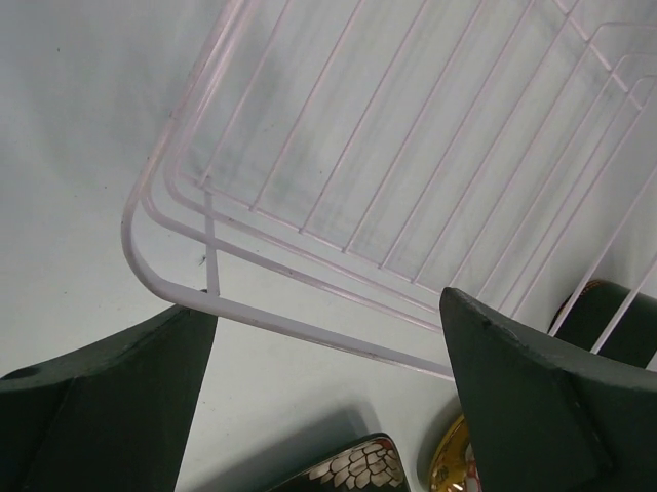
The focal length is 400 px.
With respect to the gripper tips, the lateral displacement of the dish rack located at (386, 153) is 34 mm right.
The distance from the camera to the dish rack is 246 mm.
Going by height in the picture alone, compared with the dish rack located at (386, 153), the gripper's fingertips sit lower.
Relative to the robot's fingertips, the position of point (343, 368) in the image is lower.
